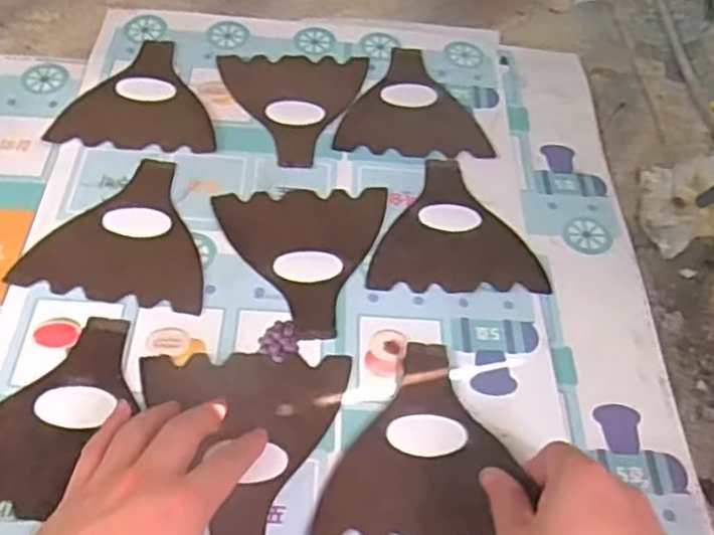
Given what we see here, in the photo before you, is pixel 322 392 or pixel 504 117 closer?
pixel 322 392

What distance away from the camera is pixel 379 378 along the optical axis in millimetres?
471

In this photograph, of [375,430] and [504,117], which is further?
[504,117]

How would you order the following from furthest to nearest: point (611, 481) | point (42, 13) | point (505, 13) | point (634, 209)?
point (505, 13), point (42, 13), point (634, 209), point (611, 481)

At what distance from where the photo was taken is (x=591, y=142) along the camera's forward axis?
62.6 cm

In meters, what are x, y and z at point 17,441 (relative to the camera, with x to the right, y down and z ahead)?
(-0.207, 0.106, 0.425)

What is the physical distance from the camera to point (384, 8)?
71.5 cm

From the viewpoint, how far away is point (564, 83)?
66.5 centimetres

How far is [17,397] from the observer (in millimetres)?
439

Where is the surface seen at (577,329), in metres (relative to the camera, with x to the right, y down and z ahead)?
(0.161, 0.045, 0.510)

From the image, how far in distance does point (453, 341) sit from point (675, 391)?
155 millimetres

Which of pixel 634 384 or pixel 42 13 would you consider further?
pixel 42 13

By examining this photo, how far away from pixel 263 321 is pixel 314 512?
0.14 meters

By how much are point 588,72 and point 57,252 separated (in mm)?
514

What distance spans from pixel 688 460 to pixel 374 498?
0.21m

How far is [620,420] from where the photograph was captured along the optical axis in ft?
1.53

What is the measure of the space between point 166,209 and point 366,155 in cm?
17.0

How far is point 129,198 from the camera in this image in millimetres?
540

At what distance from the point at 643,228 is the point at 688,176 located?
0.269 ft

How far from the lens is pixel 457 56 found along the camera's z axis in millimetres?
665

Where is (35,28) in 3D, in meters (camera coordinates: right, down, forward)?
(-0.295, -0.219, 0.641)

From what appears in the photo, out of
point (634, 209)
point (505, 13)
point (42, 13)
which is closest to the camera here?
point (634, 209)

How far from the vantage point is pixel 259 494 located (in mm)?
414
